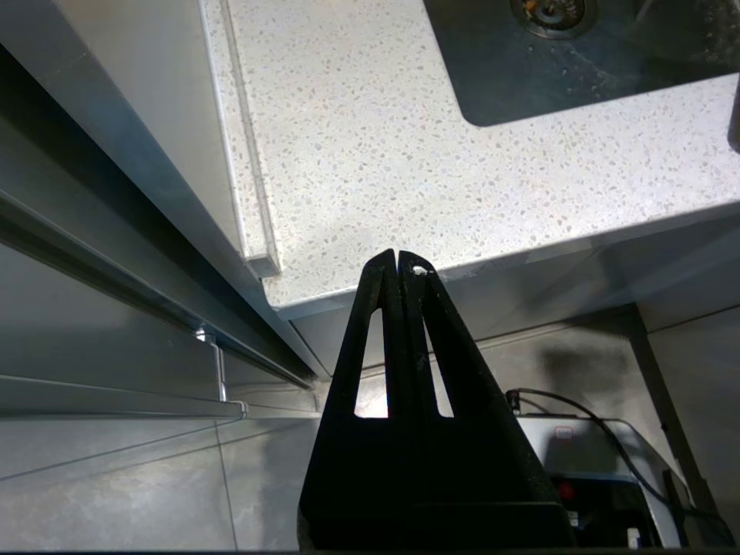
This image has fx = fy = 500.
Question: Is point [193, 207] at a shallower depth than point [321, 275]? Answer yes or no.
Answer: Yes.

Question: What's the camera depth reading for point [88, 267]?
Answer: Point [88, 267] sits about 20.1 cm away.

Question: Work out how far point [314, 53] is from the camera's viewpoint.
Answer: It's about 39.2 cm away.

Question: How far does point [661, 305] lie from the point of view of this shot?
Answer: Roughly 102.7 cm.

Question: How far would I have to move to get from point [193, 207] to point [108, 237] in a straight line?
Answer: It comes to 3.7 cm.

Question: does point [108, 237] exceed 10 cm in distance from the camera
Answer yes or no.
Answer: Yes.

